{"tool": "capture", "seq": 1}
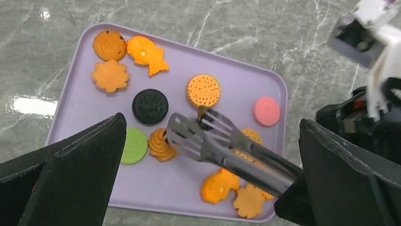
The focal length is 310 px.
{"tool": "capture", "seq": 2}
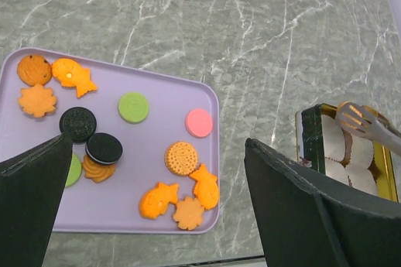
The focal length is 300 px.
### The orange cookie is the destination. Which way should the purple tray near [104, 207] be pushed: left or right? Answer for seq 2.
Left

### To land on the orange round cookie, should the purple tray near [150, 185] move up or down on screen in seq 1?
Up

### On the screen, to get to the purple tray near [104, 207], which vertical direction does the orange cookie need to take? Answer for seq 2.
Down

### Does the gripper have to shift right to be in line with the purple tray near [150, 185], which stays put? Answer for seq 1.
No

